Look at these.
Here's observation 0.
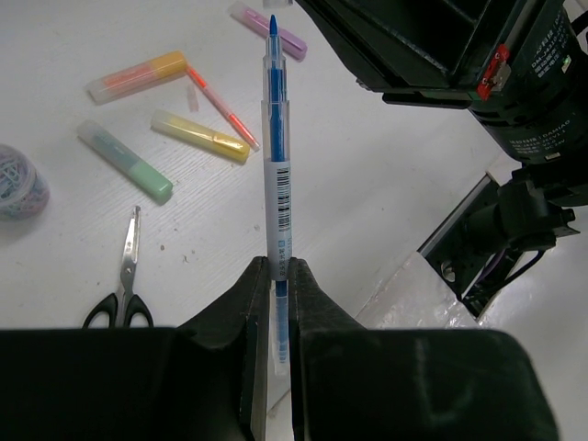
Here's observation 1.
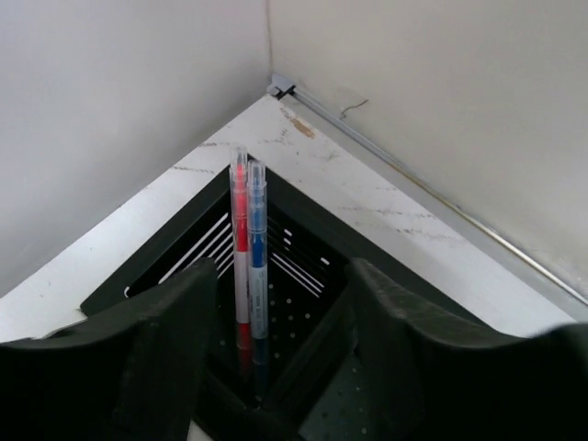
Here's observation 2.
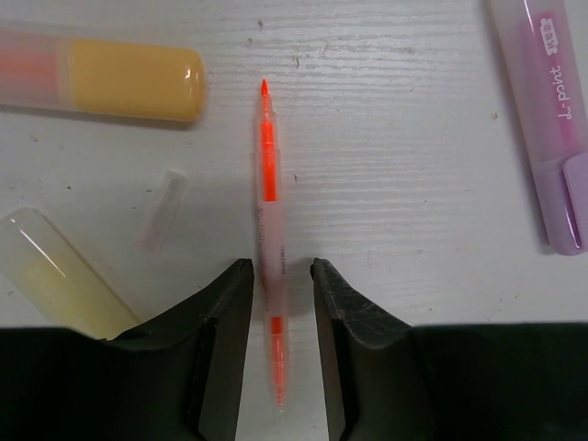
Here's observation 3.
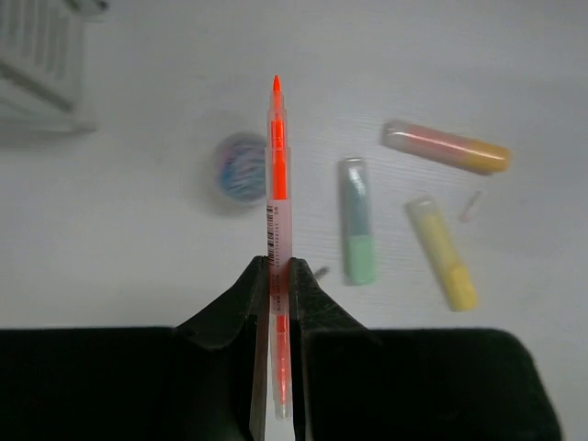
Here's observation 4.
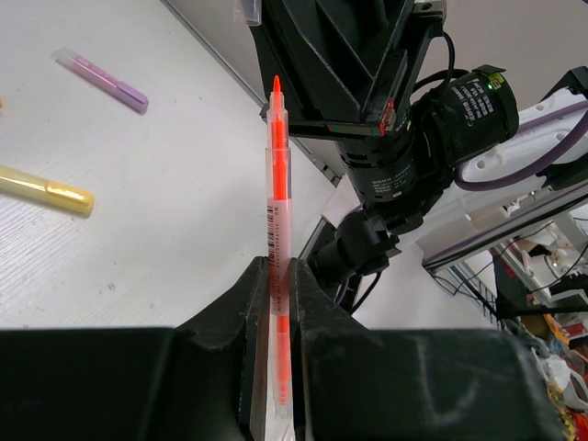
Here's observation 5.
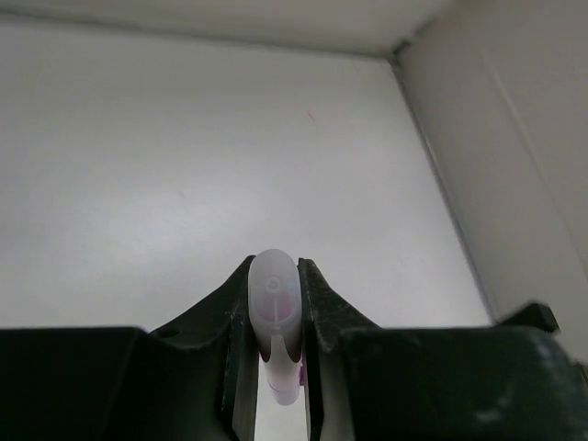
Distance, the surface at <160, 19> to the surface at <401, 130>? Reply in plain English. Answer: The direct distance between the surface at <160, 19> and the surface at <401, 130> works out to 452 millimetres.
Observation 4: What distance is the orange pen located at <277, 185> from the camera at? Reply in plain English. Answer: The z-distance from the camera to the orange pen located at <277, 185> is 134 millimetres.
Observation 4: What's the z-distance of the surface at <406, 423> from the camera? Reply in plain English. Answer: The surface at <406, 423> appears at a camera distance of 29 millimetres.
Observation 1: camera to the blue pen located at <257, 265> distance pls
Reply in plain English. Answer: The blue pen located at <257, 265> lies at roughly 173 millimetres from the camera.
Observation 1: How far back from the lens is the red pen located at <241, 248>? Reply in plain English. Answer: Seen from the camera, the red pen located at <241, 248> lies at a depth of 181 millimetres.
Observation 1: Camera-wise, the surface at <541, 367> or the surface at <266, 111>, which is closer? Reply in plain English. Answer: For the surface at <541, 367> versus the surface at <266, 111>, closer to the camera is the surface at <541, 367>.
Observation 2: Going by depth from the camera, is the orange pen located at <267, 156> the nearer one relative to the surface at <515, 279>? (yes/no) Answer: yes
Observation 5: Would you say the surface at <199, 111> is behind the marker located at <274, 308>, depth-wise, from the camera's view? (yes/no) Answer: yes
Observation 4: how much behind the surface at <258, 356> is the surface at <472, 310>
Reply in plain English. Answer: Seen from the camera, the surface at <472, 310> lies further off than the surface at <258, 356> by about 808 millimetres.
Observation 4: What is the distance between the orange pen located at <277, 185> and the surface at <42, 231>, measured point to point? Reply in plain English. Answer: A string stretched from the orange pen located at <277, 185> to the surface at <42, 231> would measure 325 millimetres.
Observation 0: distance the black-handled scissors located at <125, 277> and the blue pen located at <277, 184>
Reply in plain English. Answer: The black-handled scissors located at <125, 277> and the blue pen located at <277, 184> sit about 302 millimetres from each other.
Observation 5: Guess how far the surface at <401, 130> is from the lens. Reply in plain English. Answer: The photo places the surface at <401, 130> at a depth of 691 millimetres.
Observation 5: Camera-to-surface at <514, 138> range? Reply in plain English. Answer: The surface at <514, 138> lies at roughly 647 millimetres from the camera.
